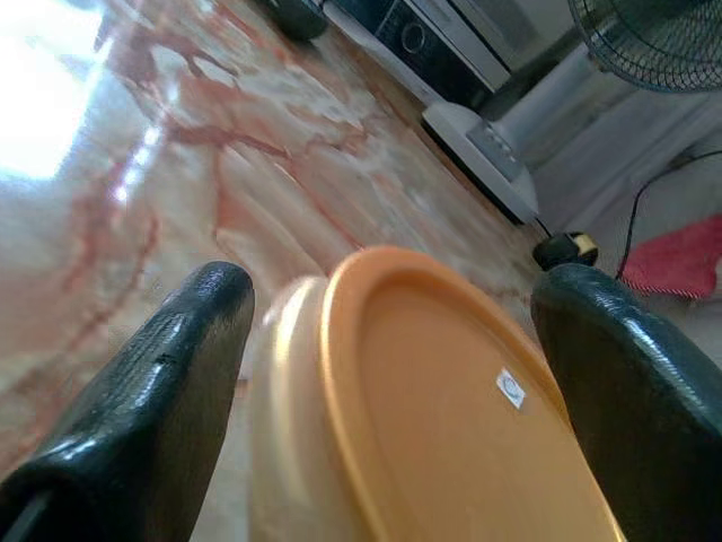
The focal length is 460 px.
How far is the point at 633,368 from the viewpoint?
6.8 centimetres

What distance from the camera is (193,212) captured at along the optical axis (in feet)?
0.589

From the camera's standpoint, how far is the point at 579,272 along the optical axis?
0.091m

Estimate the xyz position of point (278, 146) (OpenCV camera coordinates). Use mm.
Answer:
(-50, -72, 266)

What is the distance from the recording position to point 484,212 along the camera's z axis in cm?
53.6

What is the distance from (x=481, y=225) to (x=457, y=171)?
0.108 metres

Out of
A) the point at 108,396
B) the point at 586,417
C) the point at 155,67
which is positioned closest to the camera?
the point at 108,396

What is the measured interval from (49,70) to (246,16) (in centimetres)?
23.4

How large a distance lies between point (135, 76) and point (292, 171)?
0.088 meters

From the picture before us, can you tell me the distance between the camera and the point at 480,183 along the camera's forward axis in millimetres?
587

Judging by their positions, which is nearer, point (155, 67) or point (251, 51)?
point (155, 67)

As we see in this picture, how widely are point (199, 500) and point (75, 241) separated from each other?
0.099m

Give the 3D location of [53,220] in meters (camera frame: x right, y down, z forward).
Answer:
(-0.092, -0.015, 0.136)

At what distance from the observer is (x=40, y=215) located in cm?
13.4

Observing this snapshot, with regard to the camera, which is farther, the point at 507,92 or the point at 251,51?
the point at 507,92

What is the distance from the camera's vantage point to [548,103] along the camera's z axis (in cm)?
60.8

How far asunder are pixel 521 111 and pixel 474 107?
201 millimetres

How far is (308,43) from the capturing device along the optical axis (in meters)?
0.444

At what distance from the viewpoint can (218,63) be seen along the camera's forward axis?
27.9 cm

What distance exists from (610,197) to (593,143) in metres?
0.091

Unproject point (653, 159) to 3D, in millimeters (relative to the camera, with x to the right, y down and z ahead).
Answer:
(438, -169, 691)

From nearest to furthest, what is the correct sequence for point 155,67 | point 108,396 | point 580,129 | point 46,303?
point 108,396
point 46,303
point 155,67
point 580,129
